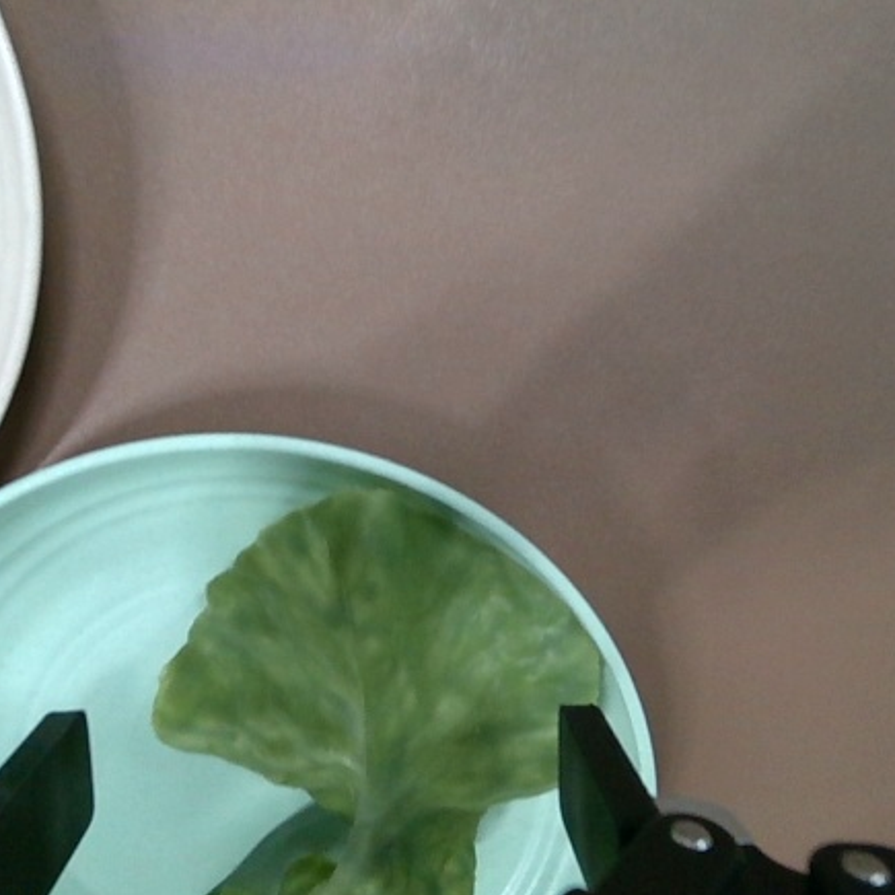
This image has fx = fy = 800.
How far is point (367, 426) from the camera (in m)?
0.19
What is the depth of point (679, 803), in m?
0.19
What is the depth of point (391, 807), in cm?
16.6
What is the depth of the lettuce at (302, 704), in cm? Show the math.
True span ≈ 7.7 cm
Opposite edges: (189, 630), (478, 819)
Span in pixels = √((478 − 189)² + (819 − 630)²) = 345 px
Distance = focal length × true span ÷ span in pixels = 800 × 7.7 ÷ 345 = 17.9 cm
